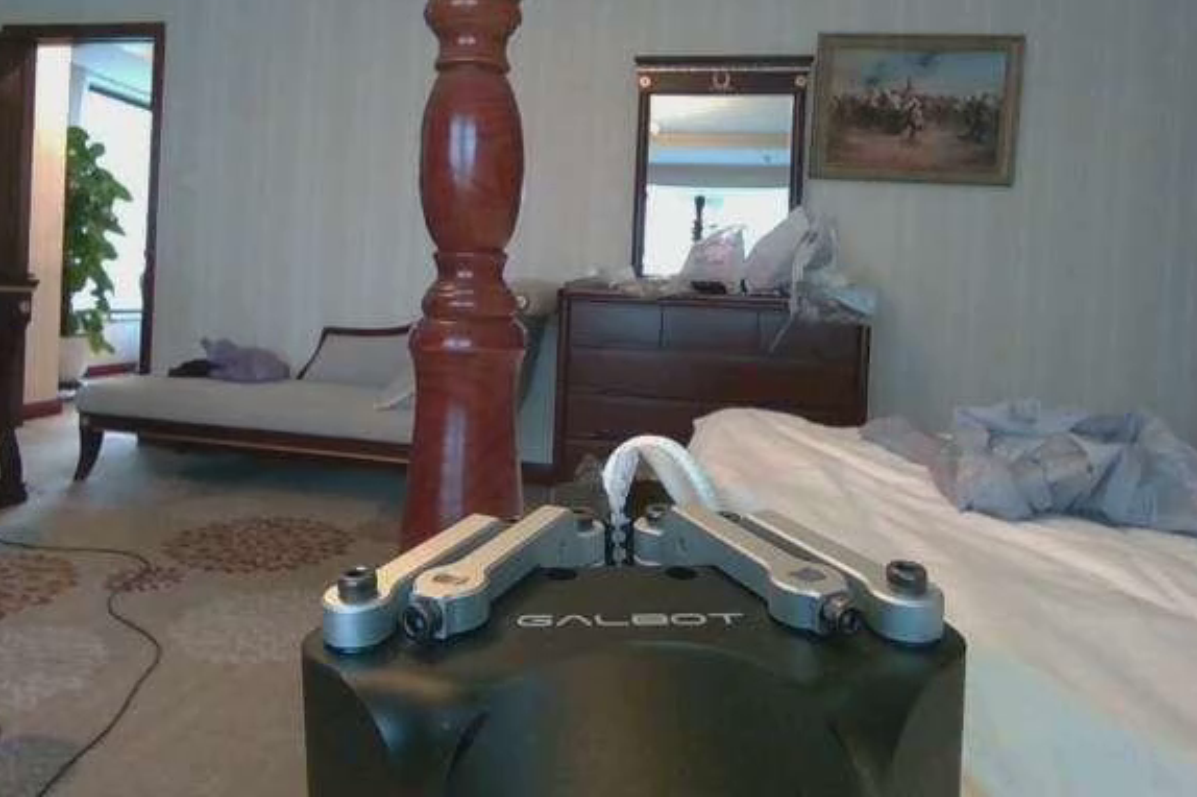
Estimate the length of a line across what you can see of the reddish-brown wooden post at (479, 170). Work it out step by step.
True size: about 7.4 cm
Edges: (420, 169), (522, 172)
Size in pixels = sqrt((522 - 420)^2 + (172 - 169)^2) = 102 px
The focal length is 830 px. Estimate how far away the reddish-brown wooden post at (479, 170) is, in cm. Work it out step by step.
Distance = focal length * true size / size in pixels = 830 * 7.4 / 102 = 60.2 cm
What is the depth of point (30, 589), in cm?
213.5
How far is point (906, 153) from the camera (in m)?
3.36
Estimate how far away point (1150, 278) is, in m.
3.21
